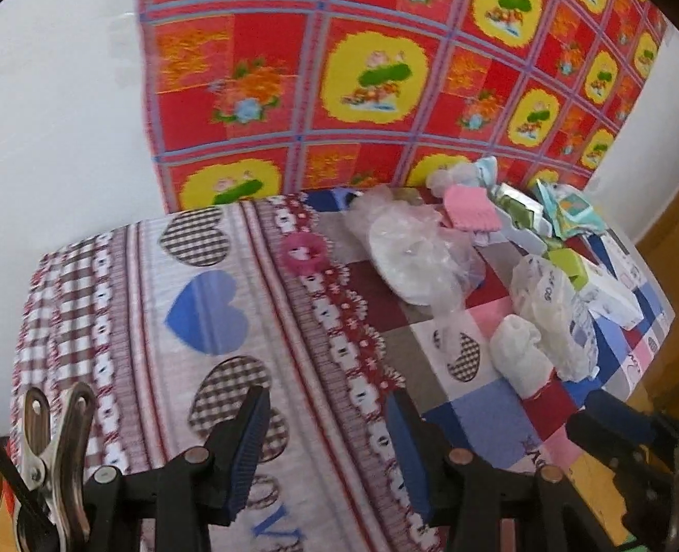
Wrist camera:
Q: How far away does the heart-patterned patchwork cloth located at (142, 291) sit from the point where this was shot in cm? If something is missing from the image, reply "unknown".
A: Estimated at 25.1 cm.
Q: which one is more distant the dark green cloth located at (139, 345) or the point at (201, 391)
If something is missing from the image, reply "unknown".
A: unknown
Q: Does the point at (170, 381) or the point at (208, 280) sit farther from the camera?
A: The point at (208, 280).
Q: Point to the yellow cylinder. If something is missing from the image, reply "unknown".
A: unknown
Q: Find the white printed plastic bag and give the pixel. If something is missing from the image, reply "unknown".
A: (551, 306)
